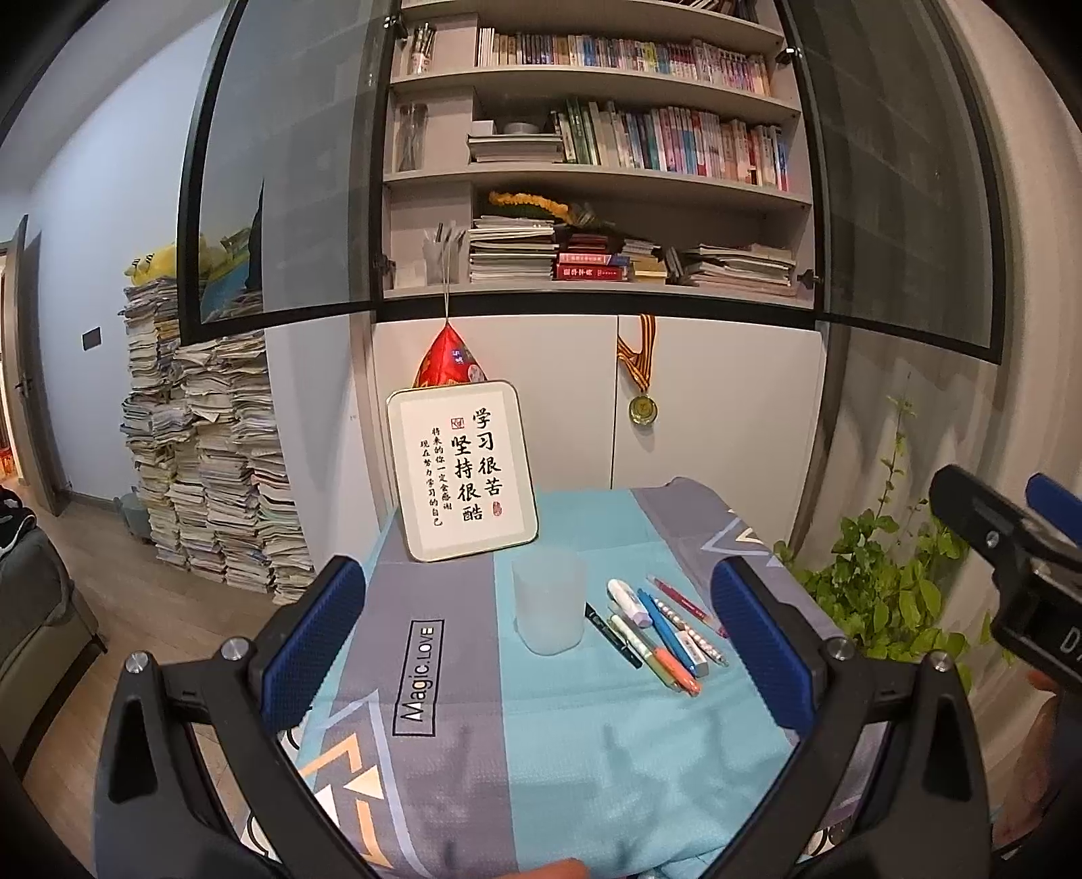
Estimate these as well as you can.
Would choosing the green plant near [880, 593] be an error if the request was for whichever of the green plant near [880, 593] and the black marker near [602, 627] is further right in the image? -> No.
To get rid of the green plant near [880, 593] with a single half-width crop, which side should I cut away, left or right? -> Right.
